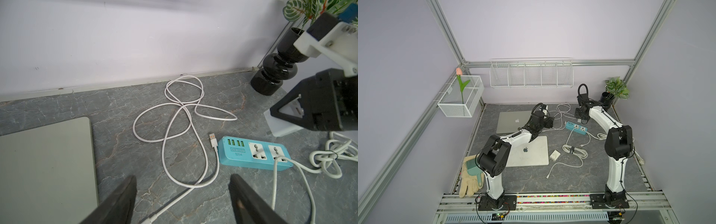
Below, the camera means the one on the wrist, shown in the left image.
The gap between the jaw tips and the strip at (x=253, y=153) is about 238 mm.
